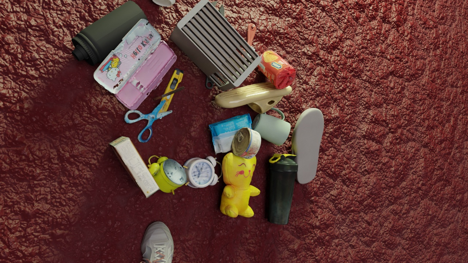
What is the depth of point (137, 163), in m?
0.815
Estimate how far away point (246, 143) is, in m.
0.936
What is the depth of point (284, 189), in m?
1.032
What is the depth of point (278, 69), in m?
1.006
